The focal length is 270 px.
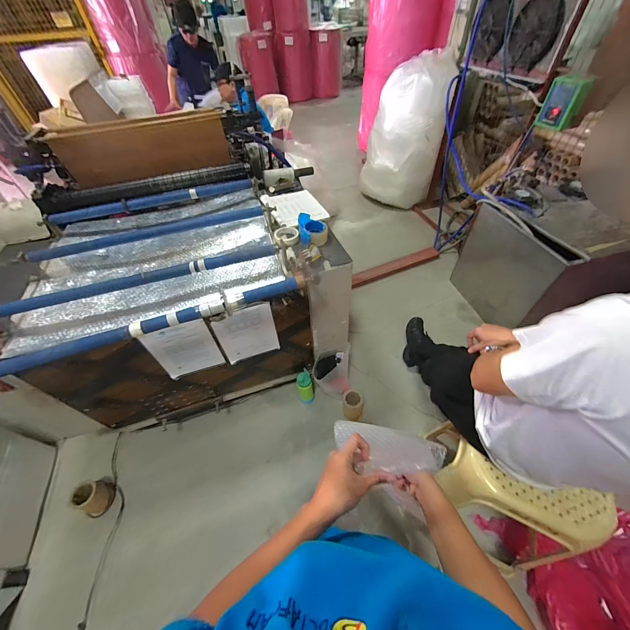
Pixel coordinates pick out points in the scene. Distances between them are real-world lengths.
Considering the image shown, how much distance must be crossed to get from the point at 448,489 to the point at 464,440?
14.1 cm

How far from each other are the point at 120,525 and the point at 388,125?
9.863 feet

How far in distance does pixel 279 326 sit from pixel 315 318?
0.528 feet

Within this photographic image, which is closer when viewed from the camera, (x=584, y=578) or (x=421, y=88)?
(x=584, y=578)

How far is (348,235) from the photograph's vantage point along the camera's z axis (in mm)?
2441

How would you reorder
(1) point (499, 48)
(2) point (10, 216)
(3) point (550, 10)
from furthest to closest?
(1) point (499, 48)
(3) point (550, 10)
(2) point (10, 216)

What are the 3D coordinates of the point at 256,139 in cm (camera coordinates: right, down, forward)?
(-28.1, -84.5, 132.1)

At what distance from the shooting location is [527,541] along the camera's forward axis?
96.9 centimetres

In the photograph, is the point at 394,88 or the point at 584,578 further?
the point at 394,88

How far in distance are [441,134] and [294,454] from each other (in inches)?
96.07

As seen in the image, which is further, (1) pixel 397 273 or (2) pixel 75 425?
(1) pixel 397 273

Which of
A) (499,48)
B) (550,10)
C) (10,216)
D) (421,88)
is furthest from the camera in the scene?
(421,88)

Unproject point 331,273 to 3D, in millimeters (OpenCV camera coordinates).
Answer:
(59, -147, 968)

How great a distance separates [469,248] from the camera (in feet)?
5.753

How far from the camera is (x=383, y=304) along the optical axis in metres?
1.890

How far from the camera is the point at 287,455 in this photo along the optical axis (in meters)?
1.300

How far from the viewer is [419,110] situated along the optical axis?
2048mm

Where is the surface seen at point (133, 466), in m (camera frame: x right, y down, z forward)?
(-0.847, 0.707, 1.275)

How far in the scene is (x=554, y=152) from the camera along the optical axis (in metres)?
1.816

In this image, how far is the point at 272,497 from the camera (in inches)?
48.06

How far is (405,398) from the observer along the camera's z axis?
4.710ft

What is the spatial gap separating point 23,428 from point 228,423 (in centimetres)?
86.3

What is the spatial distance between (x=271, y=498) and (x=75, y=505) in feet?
2.583
